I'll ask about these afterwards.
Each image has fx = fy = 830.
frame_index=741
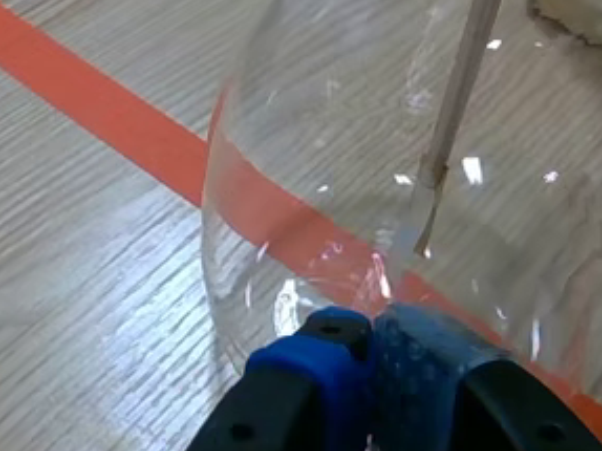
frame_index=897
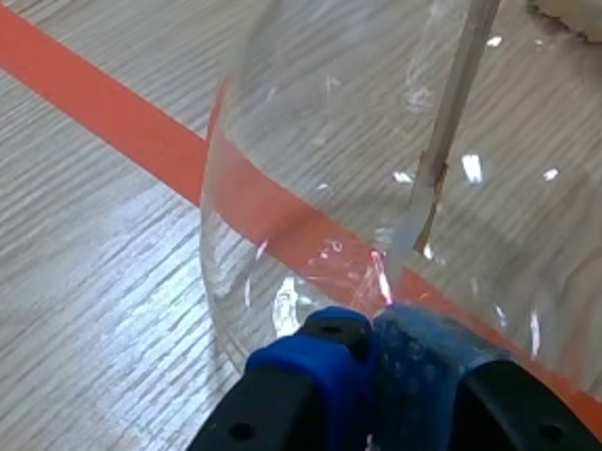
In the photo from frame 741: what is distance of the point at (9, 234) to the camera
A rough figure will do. 22 cm
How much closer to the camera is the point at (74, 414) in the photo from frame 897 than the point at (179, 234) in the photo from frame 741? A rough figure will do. 4 cm
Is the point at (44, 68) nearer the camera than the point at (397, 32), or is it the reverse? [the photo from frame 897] the point at (397, 32)
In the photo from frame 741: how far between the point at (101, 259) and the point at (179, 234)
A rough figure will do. 2 cm
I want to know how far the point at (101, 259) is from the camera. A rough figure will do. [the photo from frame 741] 21 cm
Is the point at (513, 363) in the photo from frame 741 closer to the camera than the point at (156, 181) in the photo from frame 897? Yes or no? yes
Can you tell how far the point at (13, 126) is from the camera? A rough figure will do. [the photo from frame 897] 24 cm
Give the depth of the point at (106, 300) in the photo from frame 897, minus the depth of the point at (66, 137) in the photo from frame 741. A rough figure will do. -4 cm
